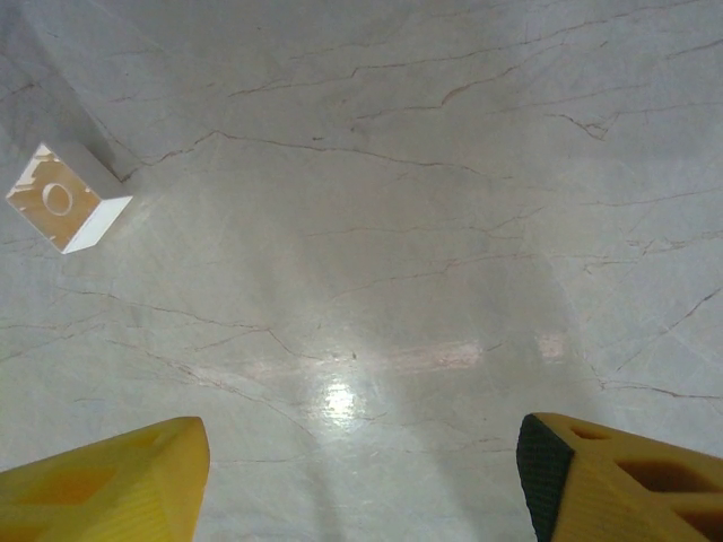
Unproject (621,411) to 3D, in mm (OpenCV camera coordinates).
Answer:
(111, 58, 184)

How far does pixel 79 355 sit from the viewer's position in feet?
0.718

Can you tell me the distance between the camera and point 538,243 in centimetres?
17.1

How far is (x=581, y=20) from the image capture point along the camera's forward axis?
149 mm

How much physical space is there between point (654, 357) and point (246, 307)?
0.170 meters

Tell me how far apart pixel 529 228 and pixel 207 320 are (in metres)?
0.143

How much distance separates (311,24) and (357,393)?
15.2cm

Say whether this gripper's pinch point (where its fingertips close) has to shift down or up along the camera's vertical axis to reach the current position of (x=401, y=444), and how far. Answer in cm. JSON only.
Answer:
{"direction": "down", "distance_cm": 4.4}

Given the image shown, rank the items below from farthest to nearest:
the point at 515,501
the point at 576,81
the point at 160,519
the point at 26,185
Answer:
the point at 515,501
the point at 26,185
the point at 576,81
the point at 160,519

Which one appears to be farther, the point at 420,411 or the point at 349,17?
the point at 420,411

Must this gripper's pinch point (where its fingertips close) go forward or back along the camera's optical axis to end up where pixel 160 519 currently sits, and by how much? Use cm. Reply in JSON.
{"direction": "back", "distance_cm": 2.0}

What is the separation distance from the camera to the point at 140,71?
6.95 inches

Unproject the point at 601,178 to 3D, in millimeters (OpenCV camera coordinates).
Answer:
(90, -34, 161)

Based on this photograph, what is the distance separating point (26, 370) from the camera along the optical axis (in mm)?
227

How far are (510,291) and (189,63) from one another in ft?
0.511

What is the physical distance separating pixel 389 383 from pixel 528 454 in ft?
0.362

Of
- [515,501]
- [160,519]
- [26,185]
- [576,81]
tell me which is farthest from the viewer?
[515,501]

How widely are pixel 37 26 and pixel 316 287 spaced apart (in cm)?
15.5

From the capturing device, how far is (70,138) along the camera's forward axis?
0.189 metres

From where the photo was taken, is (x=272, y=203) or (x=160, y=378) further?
(x=160, y=378)

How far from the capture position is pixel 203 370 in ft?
0.688

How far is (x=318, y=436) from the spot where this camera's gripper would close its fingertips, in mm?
126

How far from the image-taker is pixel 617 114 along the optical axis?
0.155 metres

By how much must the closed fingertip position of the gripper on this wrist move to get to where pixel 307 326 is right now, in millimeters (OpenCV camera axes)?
(-23, -11, 103)

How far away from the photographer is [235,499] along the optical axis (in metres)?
0.228

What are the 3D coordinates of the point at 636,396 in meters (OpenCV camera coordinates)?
(0.115, 0.051, 0.181)

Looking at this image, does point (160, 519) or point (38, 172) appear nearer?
point (160, 519)
